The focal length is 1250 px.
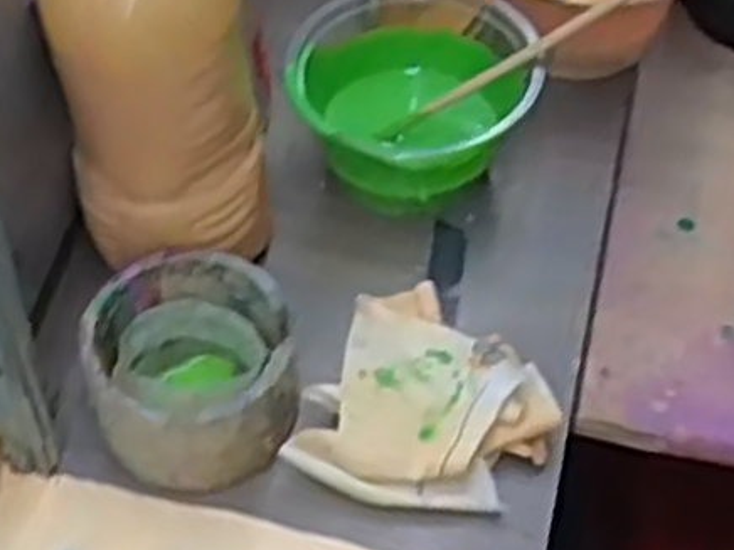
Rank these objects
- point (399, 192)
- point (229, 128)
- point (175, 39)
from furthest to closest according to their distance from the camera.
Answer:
point (399, 192) → point (229, 128) → point (175, 39)

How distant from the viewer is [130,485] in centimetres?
54.4

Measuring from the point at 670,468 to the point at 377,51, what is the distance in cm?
24.8

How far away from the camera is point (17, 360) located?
0.463m

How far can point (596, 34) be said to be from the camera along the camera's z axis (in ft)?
2.094

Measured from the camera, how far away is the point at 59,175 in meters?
0.549

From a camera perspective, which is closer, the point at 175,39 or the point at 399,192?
the point at 175,39

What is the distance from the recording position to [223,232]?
0.552 m

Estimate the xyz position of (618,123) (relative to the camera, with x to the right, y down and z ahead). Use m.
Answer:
(0.129, -0.078, 0.696)

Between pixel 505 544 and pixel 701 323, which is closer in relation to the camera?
pixel 505 544

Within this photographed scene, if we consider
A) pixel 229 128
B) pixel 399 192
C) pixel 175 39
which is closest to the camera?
pixel 175 39

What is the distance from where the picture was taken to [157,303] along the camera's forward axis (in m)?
0.543

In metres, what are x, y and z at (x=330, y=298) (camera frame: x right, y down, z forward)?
(-0.019, 0.012, 0.622)

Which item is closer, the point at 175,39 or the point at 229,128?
the point at 175,39

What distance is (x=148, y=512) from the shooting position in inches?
20.51

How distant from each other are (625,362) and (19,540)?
12.16 inches

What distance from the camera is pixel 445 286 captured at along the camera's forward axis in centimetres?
61.3

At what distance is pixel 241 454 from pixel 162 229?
107 mm

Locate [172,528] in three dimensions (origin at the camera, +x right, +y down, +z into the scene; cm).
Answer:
(-8.2, 10.7, 51.6)

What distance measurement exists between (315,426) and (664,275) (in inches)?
9.10

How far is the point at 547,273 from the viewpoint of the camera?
623 millimetres

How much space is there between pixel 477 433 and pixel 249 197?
0.141 metres

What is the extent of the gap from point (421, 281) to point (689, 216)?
19.7cm
